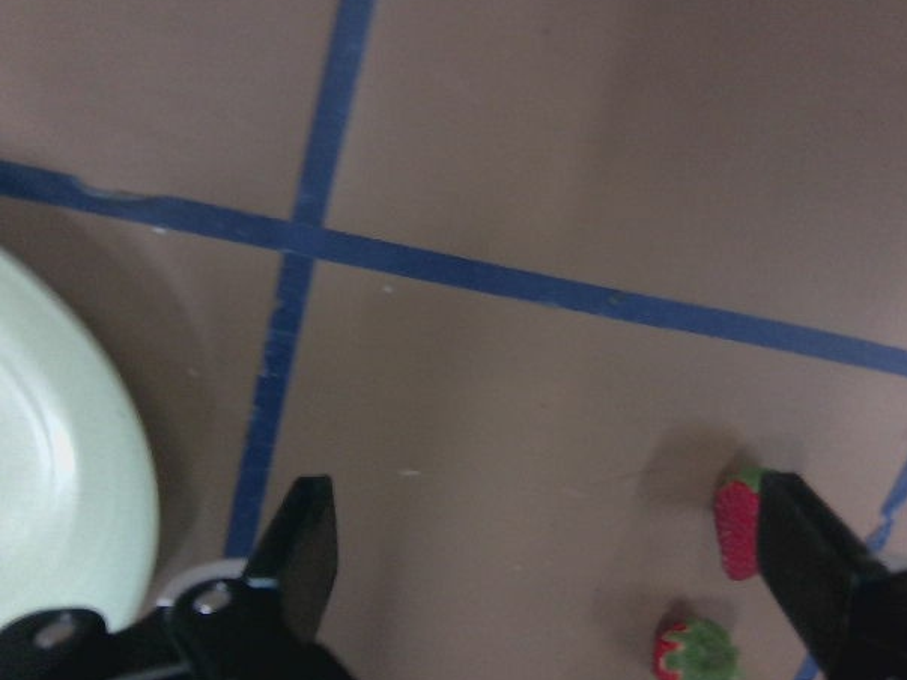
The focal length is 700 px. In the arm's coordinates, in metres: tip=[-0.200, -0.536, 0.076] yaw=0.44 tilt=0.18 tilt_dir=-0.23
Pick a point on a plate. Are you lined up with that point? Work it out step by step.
Plate: pixel (78, 485)
Going straight down, the gripper lands at: (500, 370)
Error right in the picture: about -0.129 m
Error up in the picture: about -0.023 m
Picture right, in the arm's axes = (cos(yaw), sin(yaw)) = (cos(0.44), sin(0.44)) = (0.905, 0.426)
Picture up, in the arm's axes = (-sin(yaw), cos(yaw)) = (-0.426, 0.905)
Move = error right * picture right + error up * picture up = -0.129 * (0.905, 0.426) + (-0.023) * (-0.426, 0.905) = (-0.107, -0.076) m
New position = tip + move = (-0.200, -0.536) + (-0.107, -0.076) = (-0.307, -0.612) m
Length of the move = sqrt((-0.107)^2 + (-0.076)^2) = 0.131 m
Lined up (within 0.02 m)? 0.131 >= 0.02, so no
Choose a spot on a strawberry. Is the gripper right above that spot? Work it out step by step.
Strawberry: pixel (737, 498)
Going straight down, the gripper lands at: (500, 370)
Error right in the picture: about 0.079 m
Error up in the picture: about -0.046 m
Picture right, in the arm's axes = (cos(yaw), sin(yaw)) = (cos(0.44), sin(0.44)) = (0.905, 0.426)
Picture up, in the arm's axes = (-sin(yaw), cos(yaw)) = (-0.426, 0.905)
Move = error right * picture right + error up * picture up = 0.079 * (0.905, 0.426) + (-0.046) * (-0.426, 0.905) = (0.091, -0.008) m
New position = tip + move = (-0.200, -0.536) + (0.091, -0.008) = (-0.109, -0.544) m
Length of the move = sqrt(0.091^2 + (-0.008)^2) = 0.091 m
Lined up (within 0.02 m)? 0.091 >= 0.02, so no
